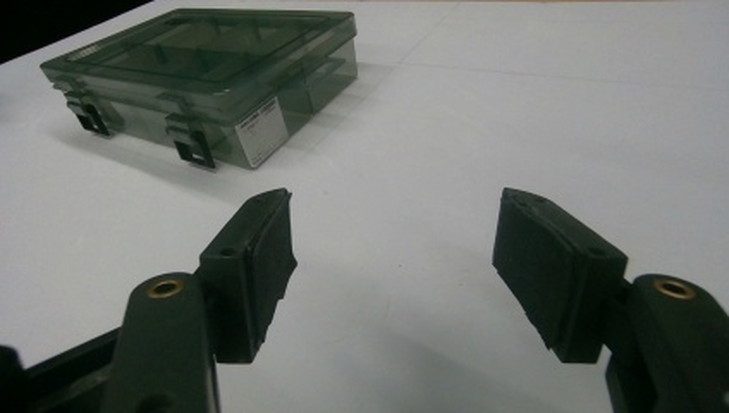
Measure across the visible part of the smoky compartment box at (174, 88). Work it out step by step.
True span: about 20.6 cm
Opposite edges: (57, 88), (343, 88)
Apparent span = 343 - 57 = 286 px
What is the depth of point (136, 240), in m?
0.192
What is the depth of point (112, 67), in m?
0.240
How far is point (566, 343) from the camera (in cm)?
7.5
